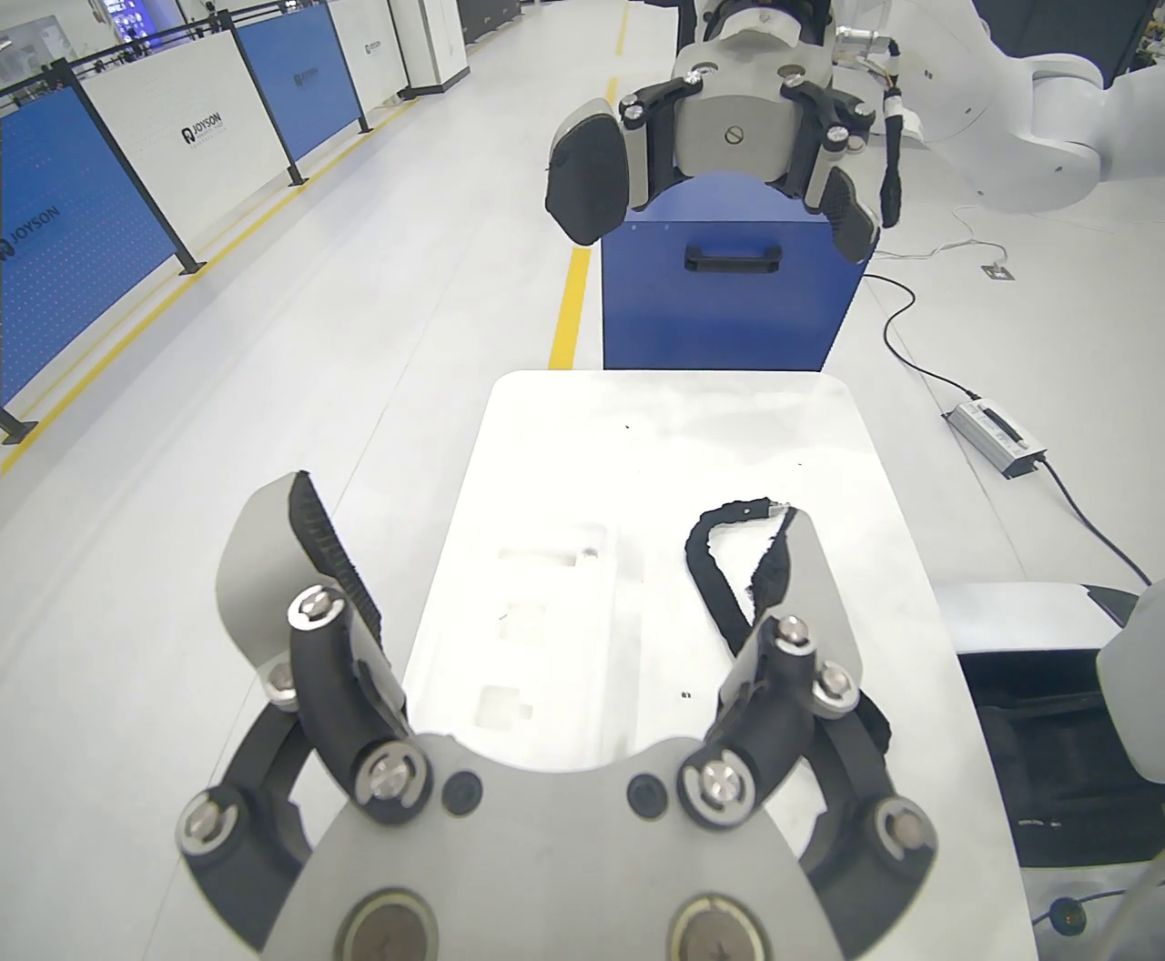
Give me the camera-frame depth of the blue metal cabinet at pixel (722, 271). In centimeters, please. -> 66.2cm
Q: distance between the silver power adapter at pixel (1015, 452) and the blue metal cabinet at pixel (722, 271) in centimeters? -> 125.6cm
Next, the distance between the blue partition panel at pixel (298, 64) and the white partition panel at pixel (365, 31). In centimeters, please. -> 132.9cm
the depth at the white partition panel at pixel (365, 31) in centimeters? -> 403.4cm
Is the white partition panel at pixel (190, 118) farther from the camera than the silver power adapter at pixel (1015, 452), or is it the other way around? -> The white partition panel
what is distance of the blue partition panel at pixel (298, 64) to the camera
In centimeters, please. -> 331.1cm
